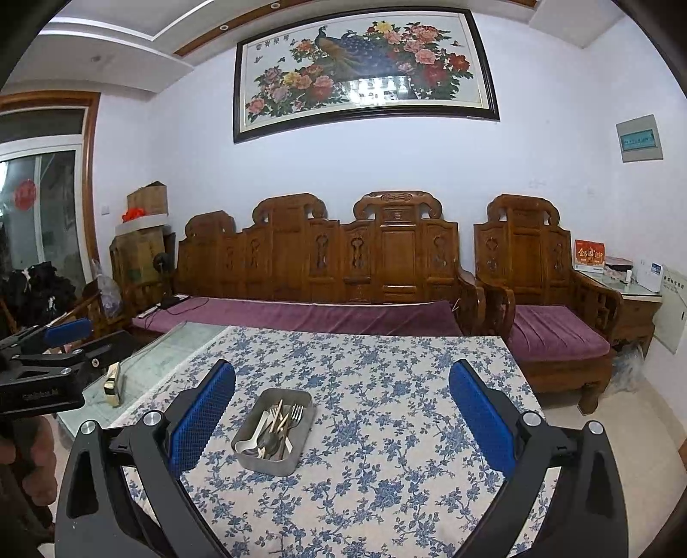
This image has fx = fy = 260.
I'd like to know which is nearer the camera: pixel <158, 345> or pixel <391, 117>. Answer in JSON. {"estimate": "pixel <158, 345>"}
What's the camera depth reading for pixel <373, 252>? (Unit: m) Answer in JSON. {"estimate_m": 1.54}
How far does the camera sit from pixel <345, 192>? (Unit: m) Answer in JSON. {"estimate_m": 1.55}
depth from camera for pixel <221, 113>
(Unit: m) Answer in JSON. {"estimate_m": 1.57}
